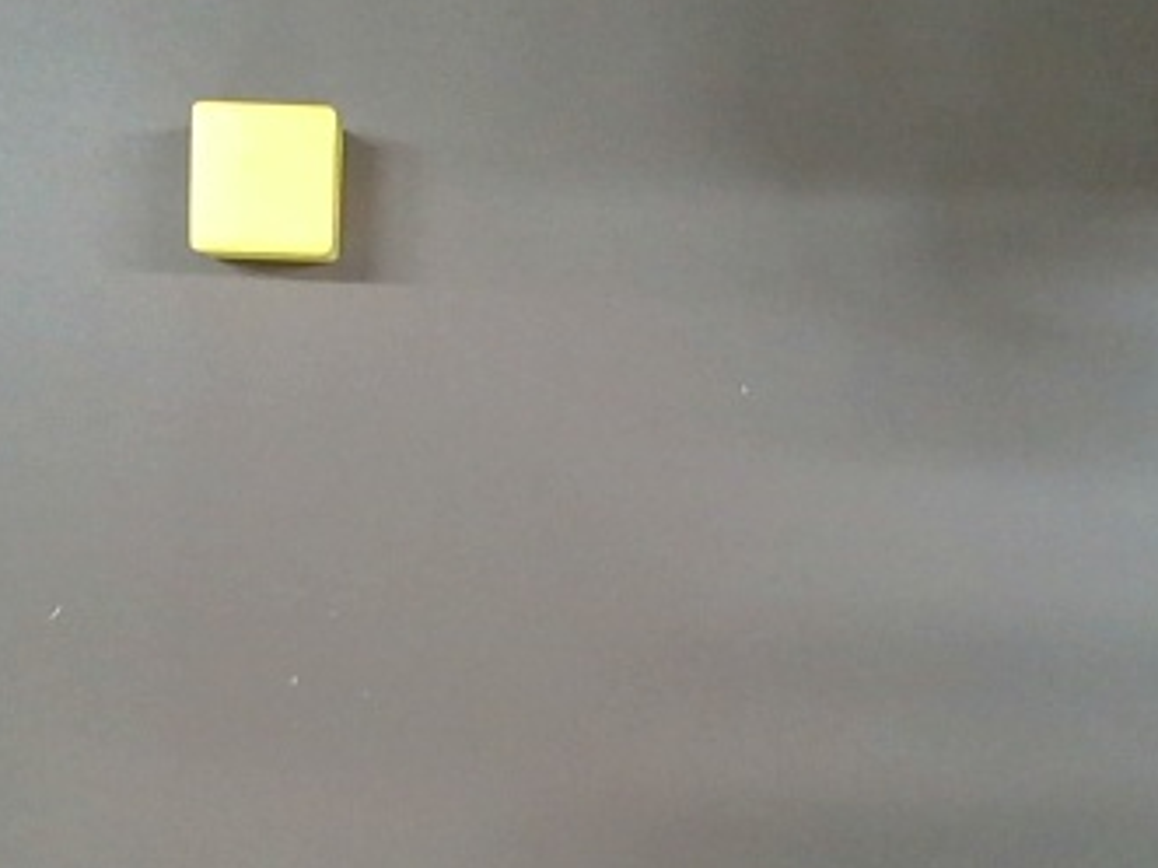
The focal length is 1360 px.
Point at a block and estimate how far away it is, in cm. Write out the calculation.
Position in the image: (264, 155)
Endpoints: (265, 103), (265, 260)
Size in pixels = 260 − 103 = 157 px
True size ≈ 5.2 cm
Distance from the camera = focal length × true size ÷ size in pixels = 1360 × 5.2 ÷ 157 = 45.0 cm
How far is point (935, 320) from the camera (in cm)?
51.6
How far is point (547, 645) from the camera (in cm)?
54.1
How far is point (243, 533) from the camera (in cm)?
53.3
